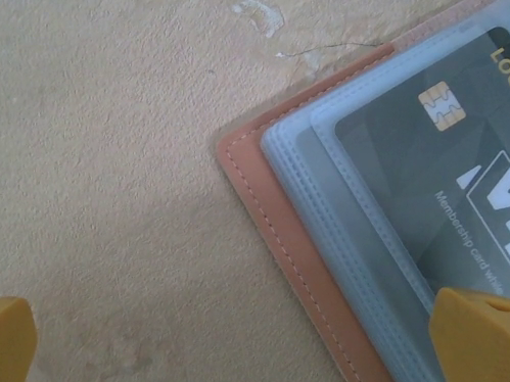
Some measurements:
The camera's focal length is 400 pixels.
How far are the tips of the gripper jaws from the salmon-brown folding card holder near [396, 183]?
5.2 cm
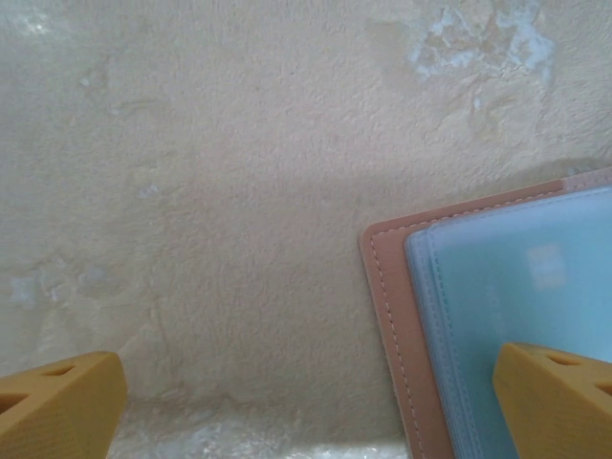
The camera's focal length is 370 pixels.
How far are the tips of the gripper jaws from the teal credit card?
6.1 cm
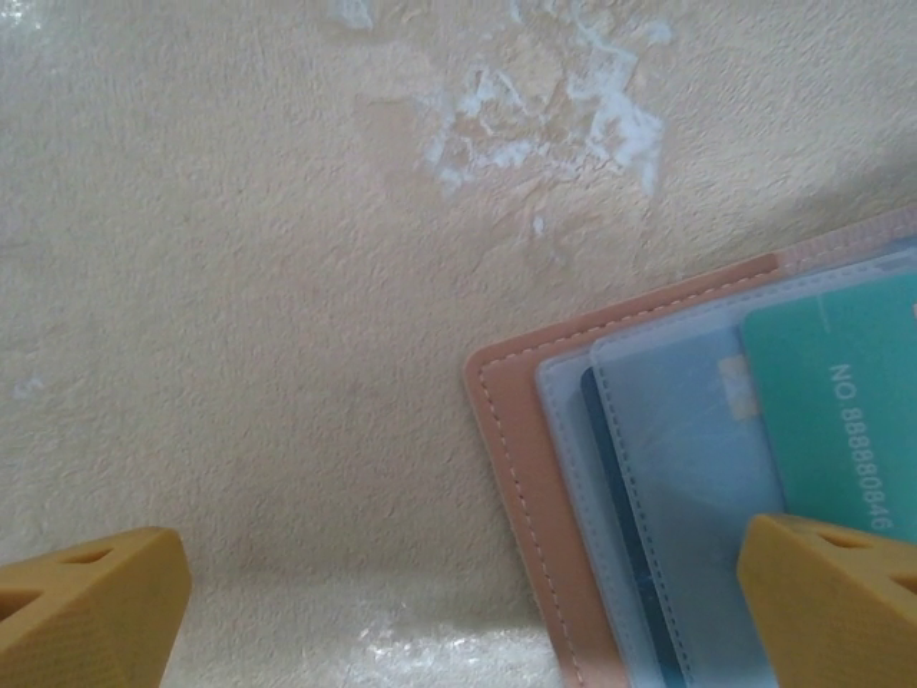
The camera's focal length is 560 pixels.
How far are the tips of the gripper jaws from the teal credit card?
6.8 cm
